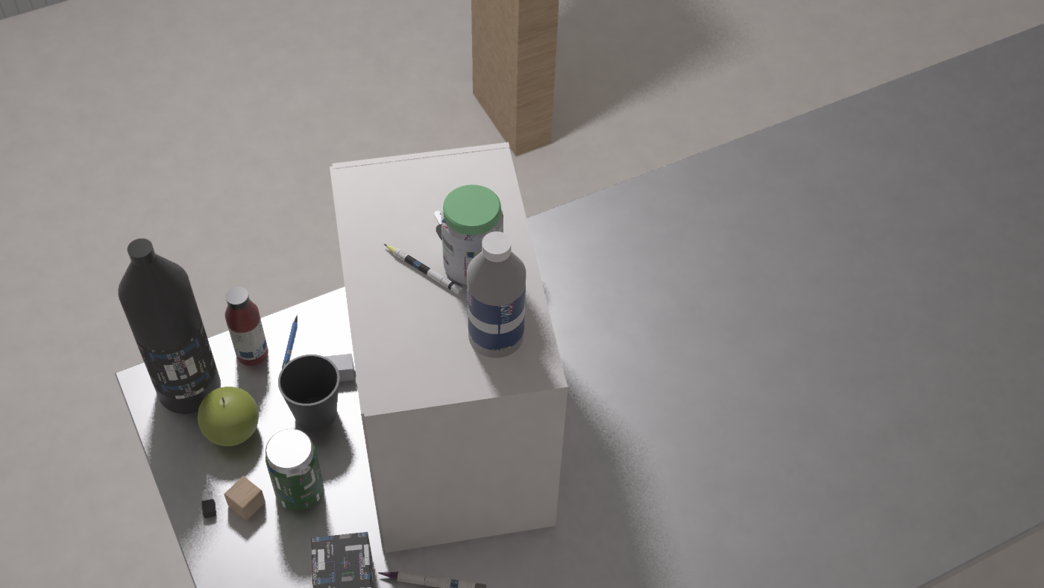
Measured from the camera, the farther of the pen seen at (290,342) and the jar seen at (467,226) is the pen.
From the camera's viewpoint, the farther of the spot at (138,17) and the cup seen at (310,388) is the spot at (138,17).
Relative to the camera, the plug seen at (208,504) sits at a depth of 165 centimeters.
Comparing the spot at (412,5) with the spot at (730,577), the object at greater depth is the spot at (412,5).
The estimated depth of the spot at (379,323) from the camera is 143 centimeters.
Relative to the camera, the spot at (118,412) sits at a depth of 277 centimeters.
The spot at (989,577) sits 258 centimeters from the camera.
